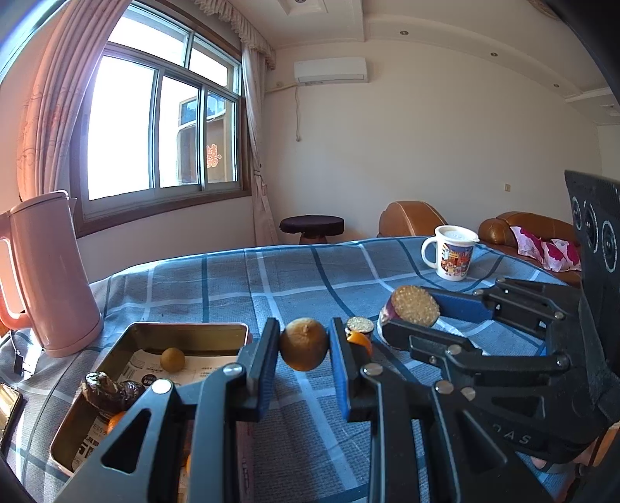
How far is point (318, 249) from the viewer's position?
1.501 ft

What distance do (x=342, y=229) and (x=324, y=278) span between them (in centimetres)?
178.8

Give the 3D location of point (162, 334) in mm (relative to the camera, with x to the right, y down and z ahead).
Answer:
(-159, 79, 225)

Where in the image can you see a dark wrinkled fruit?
(109, 390)

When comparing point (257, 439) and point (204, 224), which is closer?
point (257, 439)

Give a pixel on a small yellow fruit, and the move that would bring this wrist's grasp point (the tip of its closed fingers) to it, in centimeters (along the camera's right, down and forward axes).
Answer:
[173,360], offset (-13.4, 6.4, 7.4)

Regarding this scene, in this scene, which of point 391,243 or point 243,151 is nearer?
point 391,243

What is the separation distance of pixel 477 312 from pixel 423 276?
364 millimetres

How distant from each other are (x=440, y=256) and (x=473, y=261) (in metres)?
0.110

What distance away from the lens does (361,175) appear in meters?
2.296

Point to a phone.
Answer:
[7, 402]

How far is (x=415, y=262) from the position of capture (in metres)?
0.474

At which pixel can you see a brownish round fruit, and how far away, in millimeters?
[304,343], 106 millimeters

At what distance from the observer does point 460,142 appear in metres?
1.887

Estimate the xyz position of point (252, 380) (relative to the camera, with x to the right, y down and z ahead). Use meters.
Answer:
(-0.018, 0.040, 0.074)

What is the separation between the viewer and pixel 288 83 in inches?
82.35

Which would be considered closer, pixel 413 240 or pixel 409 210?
pixel 413 240

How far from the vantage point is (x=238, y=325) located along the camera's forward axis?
228mm

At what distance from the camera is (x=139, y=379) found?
7.39 inches

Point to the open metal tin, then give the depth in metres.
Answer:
(154,333), 0.224 metres

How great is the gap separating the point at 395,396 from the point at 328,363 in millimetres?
183

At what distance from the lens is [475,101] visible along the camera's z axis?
1.639 meters
